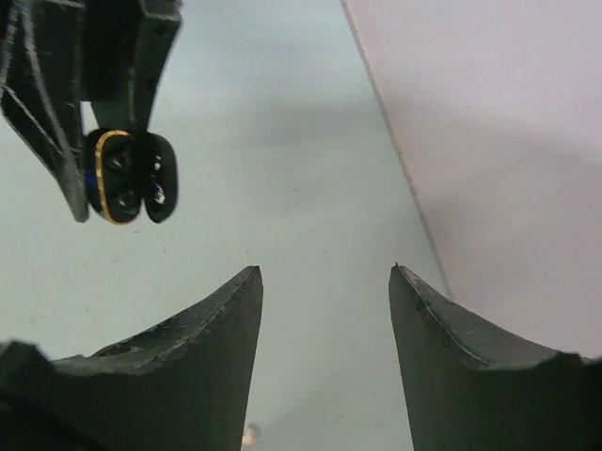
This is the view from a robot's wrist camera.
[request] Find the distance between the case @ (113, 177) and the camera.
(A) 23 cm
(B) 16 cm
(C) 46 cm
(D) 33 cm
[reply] (A) 23 cm
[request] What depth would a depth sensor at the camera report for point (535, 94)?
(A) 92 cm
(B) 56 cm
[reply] (B) 56 cm
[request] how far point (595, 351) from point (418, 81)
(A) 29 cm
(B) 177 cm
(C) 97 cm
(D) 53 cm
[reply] (D) 53 cm
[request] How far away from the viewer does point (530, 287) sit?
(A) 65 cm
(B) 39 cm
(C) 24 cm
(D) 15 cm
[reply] (A) 65 cm
